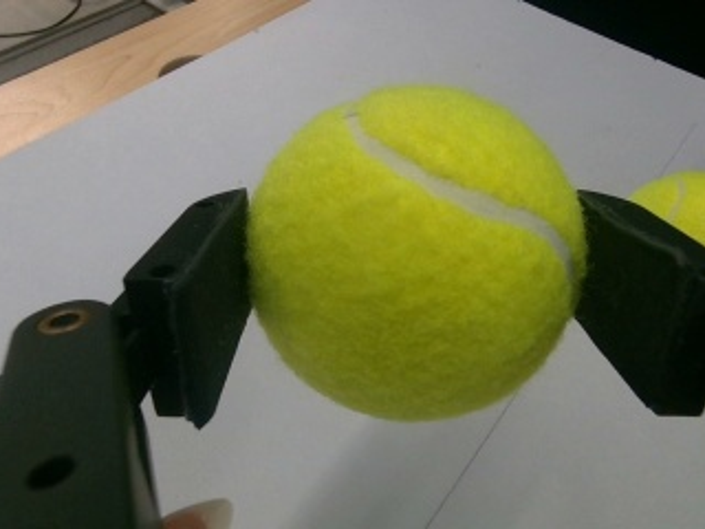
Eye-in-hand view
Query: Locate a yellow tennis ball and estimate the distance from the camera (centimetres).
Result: (413, 247), 6 centimetres
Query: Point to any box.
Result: I'd need a view that shows the box, and this one doesn't.
